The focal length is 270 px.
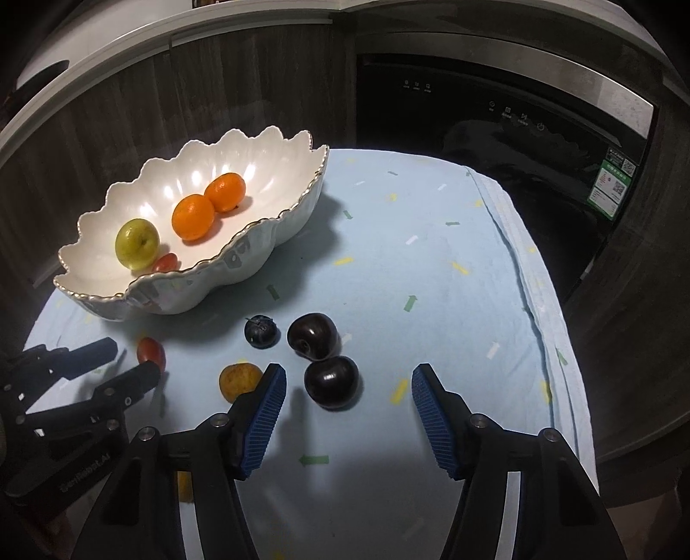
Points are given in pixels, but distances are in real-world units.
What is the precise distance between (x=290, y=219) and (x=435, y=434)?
14.6 cm

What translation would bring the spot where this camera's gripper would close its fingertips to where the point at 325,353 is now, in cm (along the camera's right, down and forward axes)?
(-1.4, -0.5, 1.5)

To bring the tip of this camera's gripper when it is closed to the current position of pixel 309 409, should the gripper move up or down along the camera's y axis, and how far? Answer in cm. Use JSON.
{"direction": "down", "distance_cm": 2.4}

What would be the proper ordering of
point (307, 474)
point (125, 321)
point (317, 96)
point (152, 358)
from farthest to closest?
point (317, 96), point (125, 321), point (152, 358), point (307, 474)

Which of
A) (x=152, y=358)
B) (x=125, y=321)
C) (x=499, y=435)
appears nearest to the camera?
(x=499, y=435)

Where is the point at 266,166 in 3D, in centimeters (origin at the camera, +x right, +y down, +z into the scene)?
(-9.4, -15.0, 26.9)

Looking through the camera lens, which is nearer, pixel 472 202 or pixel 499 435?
pixel 499 435

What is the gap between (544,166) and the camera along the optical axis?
255mm

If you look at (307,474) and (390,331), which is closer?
(307,474)

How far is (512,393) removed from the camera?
0.129 metres

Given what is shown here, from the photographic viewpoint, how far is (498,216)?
23.6 cm

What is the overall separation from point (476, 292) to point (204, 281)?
184 mm

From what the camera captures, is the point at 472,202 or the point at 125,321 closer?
the point at 125,321

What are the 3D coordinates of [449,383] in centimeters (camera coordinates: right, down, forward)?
(5.8, 4.9, 13.9)

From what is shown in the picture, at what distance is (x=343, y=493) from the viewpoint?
104 millimetres

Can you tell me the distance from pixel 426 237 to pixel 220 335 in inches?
7.27

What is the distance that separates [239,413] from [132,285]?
8.8cm

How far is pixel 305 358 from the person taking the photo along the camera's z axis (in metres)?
0.155

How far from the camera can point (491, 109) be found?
274 millimetres

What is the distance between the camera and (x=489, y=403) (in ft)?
0.418

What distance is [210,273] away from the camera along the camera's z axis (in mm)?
135

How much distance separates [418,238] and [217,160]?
268 millimetres

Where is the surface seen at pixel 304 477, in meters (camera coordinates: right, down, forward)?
(-0.022, 0.090, 0.110)

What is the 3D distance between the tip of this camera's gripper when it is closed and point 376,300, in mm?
64

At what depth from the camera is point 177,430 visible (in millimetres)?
121

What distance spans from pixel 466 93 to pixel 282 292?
0.402 metres

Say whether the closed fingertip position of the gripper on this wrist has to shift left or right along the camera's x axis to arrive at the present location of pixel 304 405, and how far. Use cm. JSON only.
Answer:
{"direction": "left", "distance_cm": 2.5}
